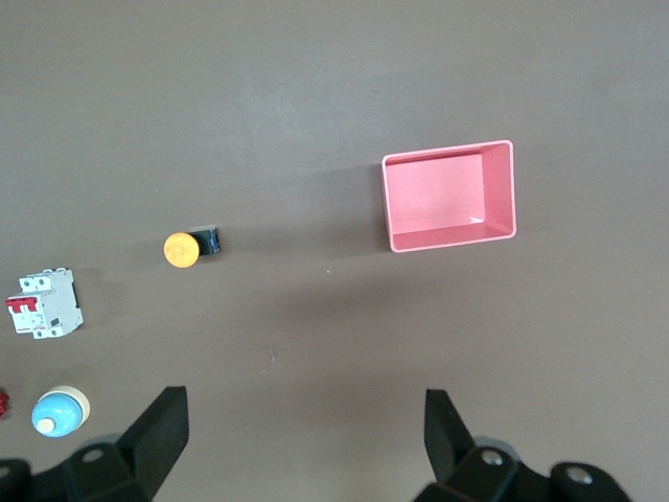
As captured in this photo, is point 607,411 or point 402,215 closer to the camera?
point 402,215

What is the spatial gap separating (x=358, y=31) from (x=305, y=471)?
1.962ft

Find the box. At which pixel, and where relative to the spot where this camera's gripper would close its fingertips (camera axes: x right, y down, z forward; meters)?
(448, 196), offset (0.153, -0.132, 0.351)

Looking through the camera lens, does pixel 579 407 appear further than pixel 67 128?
Yes

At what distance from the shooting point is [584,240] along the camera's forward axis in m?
0.536

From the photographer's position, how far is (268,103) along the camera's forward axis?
488 mm

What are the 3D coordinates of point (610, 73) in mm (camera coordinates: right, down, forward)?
(338, -221, 494)

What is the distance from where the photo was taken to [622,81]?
0.496 metres

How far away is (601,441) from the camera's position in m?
0.598

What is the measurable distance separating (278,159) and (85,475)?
438 mm

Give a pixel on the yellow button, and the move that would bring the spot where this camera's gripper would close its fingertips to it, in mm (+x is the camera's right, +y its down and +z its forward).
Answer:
(184, 248), offset (-156, -64, 278)

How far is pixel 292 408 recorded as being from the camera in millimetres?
570

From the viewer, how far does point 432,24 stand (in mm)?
476

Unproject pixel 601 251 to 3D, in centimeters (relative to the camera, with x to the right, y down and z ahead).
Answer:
(35.6, -0.1, 54.0)

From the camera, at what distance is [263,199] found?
1.675 ft

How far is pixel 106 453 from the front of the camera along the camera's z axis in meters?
0.108

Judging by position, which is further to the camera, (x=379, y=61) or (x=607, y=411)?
(x=607, y=411)

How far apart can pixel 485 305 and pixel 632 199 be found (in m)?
0.236

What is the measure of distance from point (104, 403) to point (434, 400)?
0.575 meters
